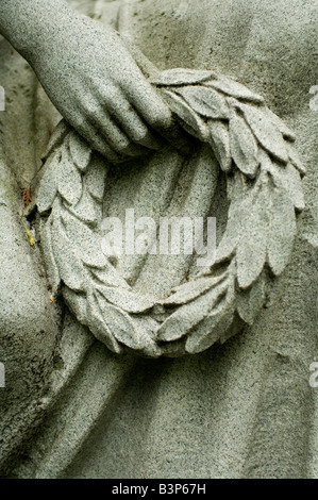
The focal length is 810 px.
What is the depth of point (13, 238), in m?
0.841
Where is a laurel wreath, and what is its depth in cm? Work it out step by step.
Location: (237, 248)
Edge pixels: (80, 320), (282, 122)
Size in pixels = √((282 − 80)² + (320 − 122)²) = 283 px
Actual size ≈ 28.0 cm
Distance = focal length × actual size / size in pixels = 810 × 28.0 / 283 = 80.1 cm
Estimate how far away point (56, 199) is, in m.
0.852
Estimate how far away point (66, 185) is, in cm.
84.9
